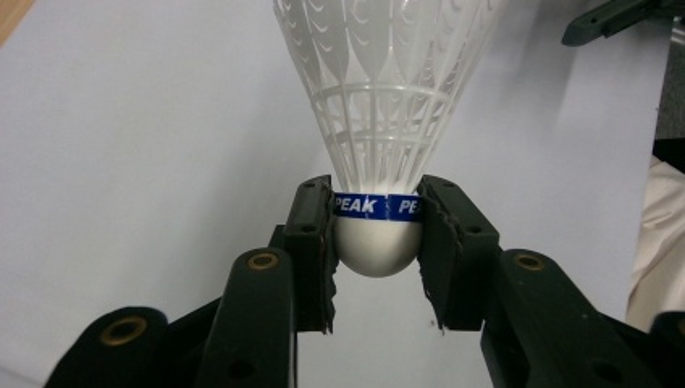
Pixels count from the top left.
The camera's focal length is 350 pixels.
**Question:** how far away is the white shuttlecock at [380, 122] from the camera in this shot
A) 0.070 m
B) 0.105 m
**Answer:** A) 0.070 m

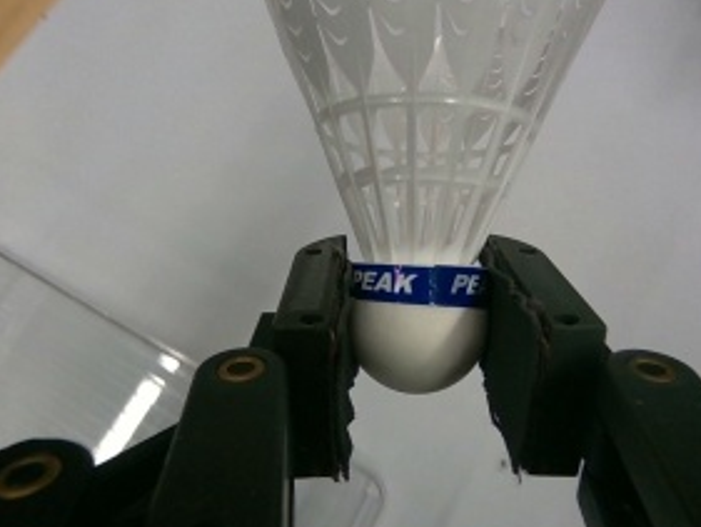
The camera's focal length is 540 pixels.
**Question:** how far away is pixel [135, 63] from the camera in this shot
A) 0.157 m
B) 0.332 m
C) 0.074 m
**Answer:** B) 0.332 m

